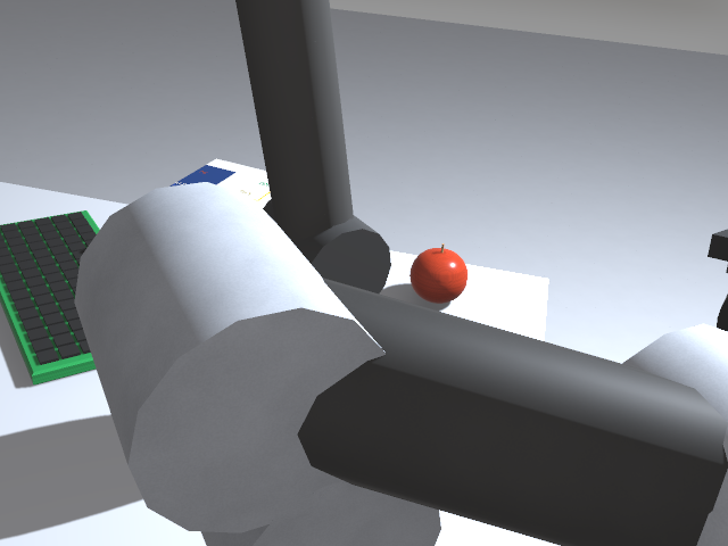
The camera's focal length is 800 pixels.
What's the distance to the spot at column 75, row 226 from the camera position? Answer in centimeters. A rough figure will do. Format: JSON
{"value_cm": 92}
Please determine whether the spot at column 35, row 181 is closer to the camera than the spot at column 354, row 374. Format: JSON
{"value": false}
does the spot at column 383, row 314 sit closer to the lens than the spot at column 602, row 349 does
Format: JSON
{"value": true}
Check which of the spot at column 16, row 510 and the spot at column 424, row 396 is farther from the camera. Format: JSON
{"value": "spot at column 16, row 510"}
